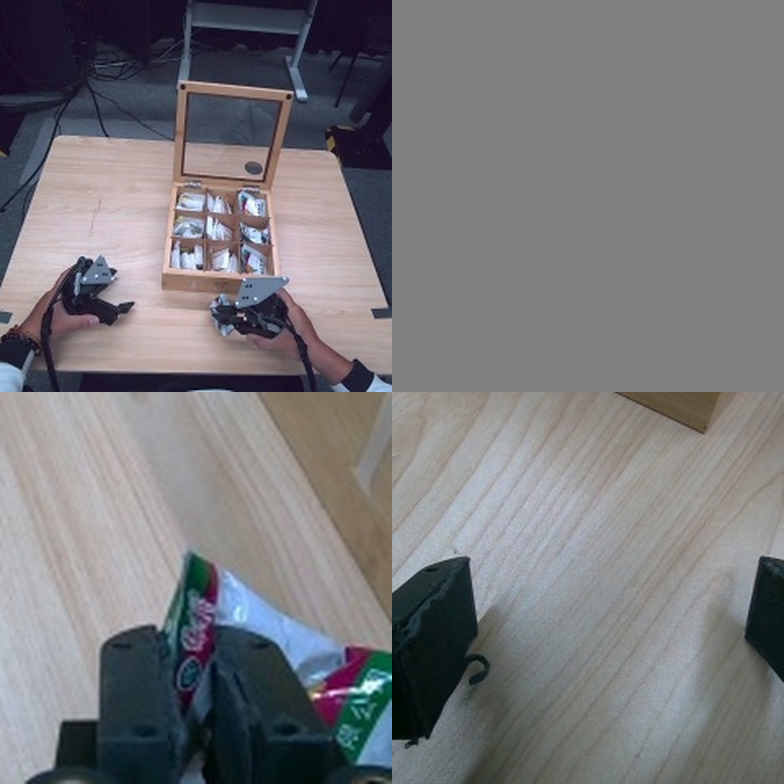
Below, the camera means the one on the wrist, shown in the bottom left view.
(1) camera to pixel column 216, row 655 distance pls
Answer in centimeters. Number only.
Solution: 10.1
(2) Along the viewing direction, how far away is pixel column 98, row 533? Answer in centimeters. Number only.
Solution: 17.2
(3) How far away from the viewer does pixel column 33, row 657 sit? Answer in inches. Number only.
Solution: 6.0
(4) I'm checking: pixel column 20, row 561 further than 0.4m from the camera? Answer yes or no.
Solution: No.
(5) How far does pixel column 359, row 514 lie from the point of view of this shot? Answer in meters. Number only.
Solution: 0.166
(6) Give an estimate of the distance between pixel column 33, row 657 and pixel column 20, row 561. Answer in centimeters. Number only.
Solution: 2.7
